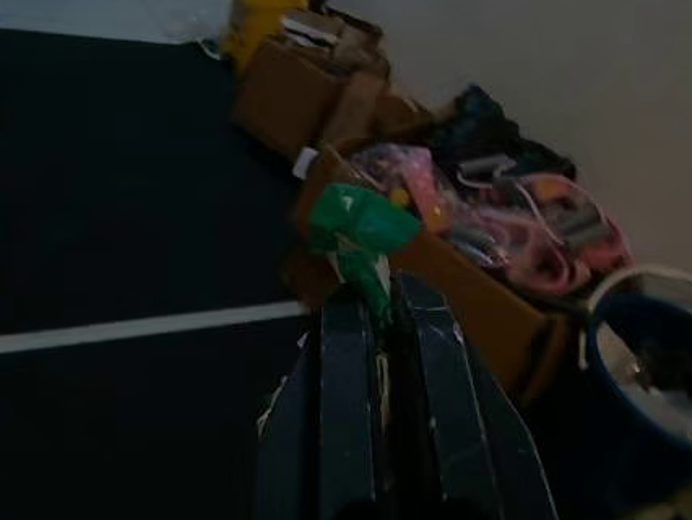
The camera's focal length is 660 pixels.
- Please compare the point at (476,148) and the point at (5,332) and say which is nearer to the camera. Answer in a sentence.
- The point at (5,332) is closer.
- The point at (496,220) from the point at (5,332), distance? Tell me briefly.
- Straight line: 77.0 cm.
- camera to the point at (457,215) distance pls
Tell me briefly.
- 104.1 cm from the camera.
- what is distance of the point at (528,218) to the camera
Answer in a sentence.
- The camera is 104.1 cm from the point at (528,218).
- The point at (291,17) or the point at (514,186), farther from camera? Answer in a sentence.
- My answer is the point at (291,17).
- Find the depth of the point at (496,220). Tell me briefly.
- Around 104.1 cm.
